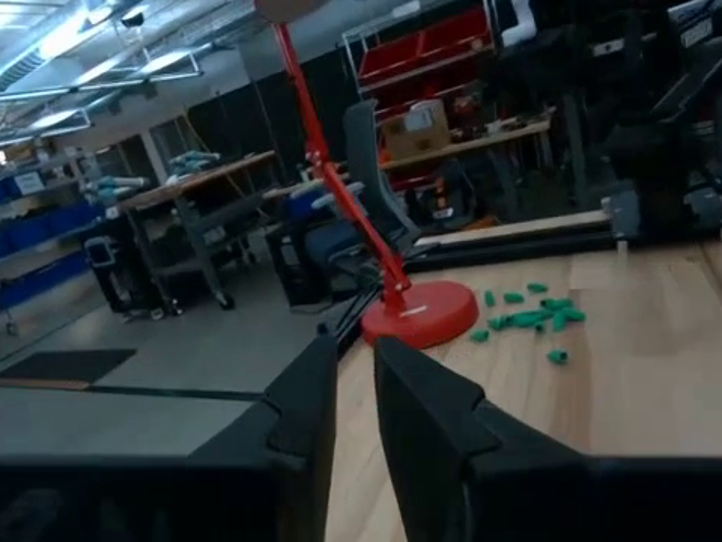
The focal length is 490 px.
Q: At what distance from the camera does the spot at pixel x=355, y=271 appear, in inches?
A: I'd estimate 96.0 in.
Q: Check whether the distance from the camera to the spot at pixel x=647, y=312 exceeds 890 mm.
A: No.
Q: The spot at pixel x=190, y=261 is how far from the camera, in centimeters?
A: 386.0 cm or so.
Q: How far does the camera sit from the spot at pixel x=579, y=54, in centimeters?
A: That's 48.6 cm.
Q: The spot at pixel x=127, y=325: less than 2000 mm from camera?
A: No.
